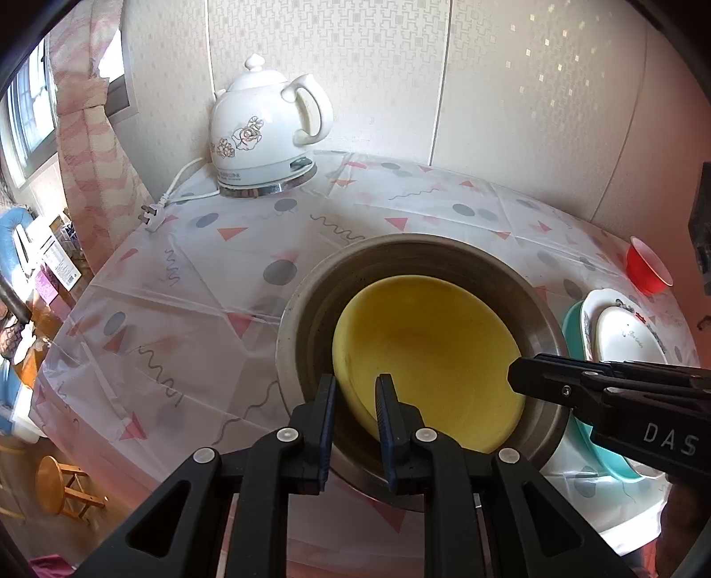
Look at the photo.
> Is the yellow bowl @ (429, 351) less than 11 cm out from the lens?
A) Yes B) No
B)
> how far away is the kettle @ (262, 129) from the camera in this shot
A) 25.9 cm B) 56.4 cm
A)
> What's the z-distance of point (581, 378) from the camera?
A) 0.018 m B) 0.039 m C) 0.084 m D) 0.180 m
C)
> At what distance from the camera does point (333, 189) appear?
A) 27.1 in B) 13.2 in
B)
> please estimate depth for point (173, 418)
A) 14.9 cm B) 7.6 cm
A)
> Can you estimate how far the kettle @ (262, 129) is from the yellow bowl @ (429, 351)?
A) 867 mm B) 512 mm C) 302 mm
C)
